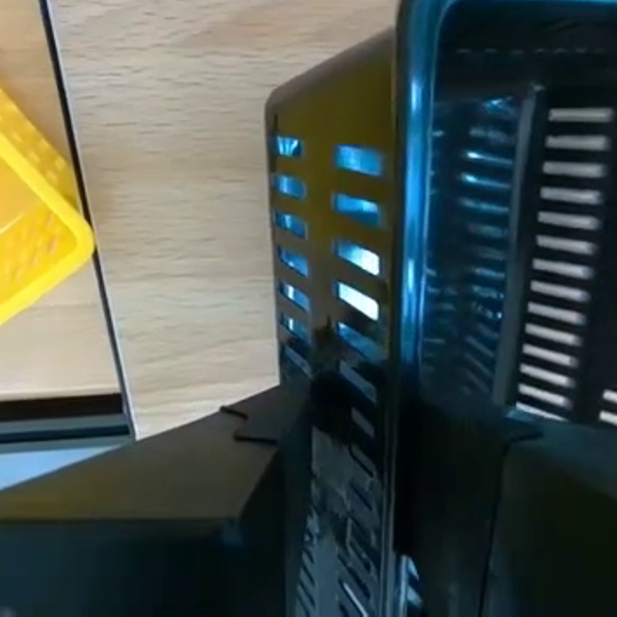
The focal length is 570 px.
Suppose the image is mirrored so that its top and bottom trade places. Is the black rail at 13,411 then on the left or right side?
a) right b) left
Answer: b
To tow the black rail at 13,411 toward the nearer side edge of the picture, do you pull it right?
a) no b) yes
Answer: a
